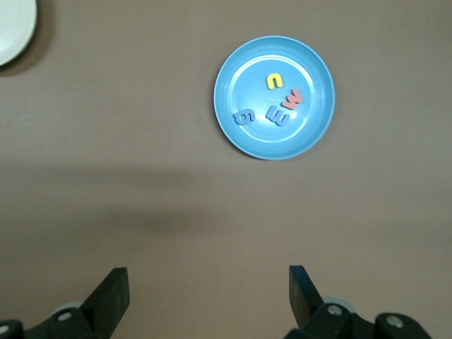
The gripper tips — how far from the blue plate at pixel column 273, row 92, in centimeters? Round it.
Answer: Looks like 36 centimeters.
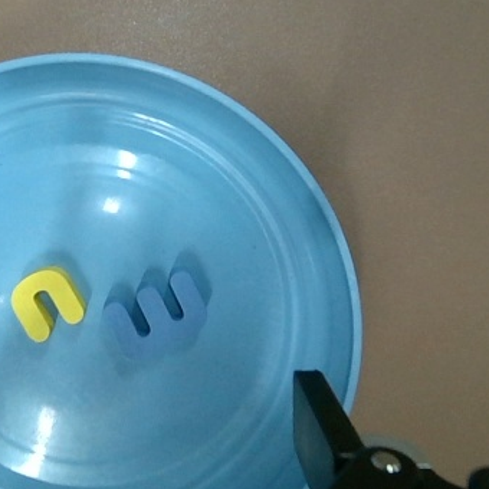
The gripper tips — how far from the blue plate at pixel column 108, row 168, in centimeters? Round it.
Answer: Looks like 8 centimeters.
